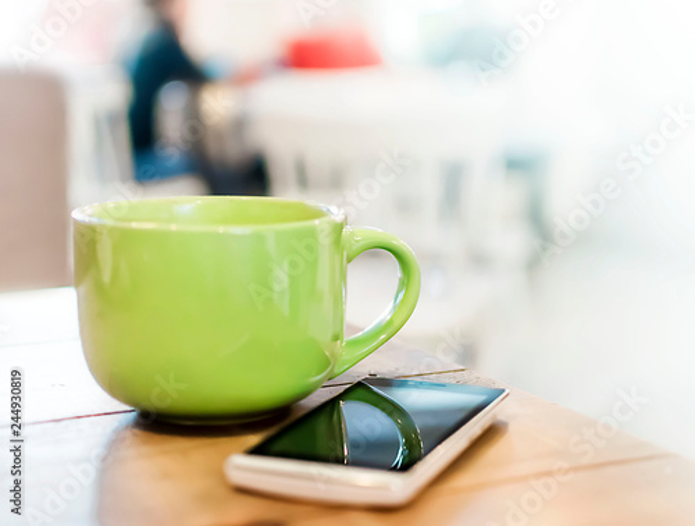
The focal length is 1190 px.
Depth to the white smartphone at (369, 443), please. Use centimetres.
46.0 cm
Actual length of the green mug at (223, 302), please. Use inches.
5.3 in
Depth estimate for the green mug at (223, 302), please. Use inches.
18.6 in
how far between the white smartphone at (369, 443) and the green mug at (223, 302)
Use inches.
3.1 in
